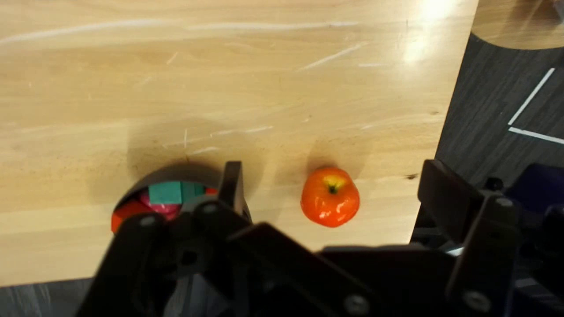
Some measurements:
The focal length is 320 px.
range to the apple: 16 inches
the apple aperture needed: 3 inches
